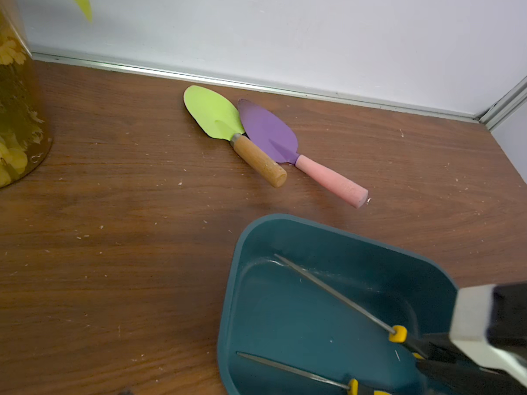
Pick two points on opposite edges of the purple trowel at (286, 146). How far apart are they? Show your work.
Real size ≈ 20.9 cm
Edges: (238, 107), (359, 206)
Apparent size = √((359 - 238)² + (206 - 107)²) = 156 px
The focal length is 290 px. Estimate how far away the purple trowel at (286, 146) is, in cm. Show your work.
Depth = focal length · real size / apparent size = 290 · 20.9 / 156 = 38.9 cm
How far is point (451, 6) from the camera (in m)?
0.455
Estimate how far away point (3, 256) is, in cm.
24.6
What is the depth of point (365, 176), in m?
0.455
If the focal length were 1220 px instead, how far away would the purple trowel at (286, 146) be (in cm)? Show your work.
Depth = focal length · real size / apparent size = 1220 · 20.9 / 156 = 163.4 cm
